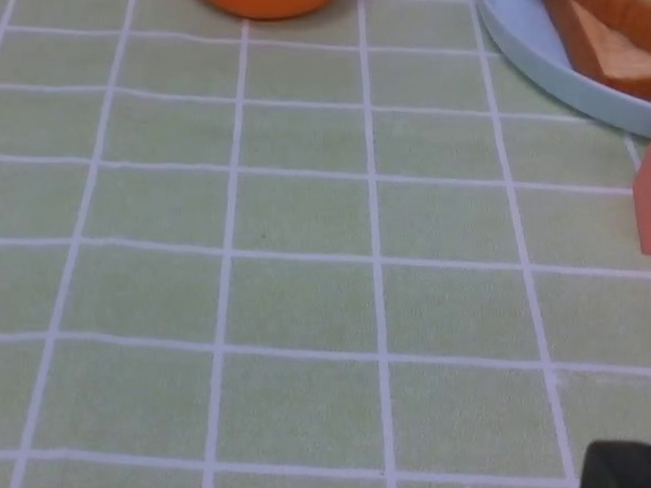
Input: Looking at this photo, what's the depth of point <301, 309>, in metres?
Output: About 0.293 metres
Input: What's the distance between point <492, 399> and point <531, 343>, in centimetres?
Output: About 2.6 centimetres
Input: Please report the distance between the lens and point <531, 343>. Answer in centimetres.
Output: About 29.2 centimetres
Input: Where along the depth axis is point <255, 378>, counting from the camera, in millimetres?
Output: About 273 millimetres
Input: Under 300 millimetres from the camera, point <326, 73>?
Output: Nope
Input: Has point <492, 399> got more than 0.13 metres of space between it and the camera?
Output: Yep
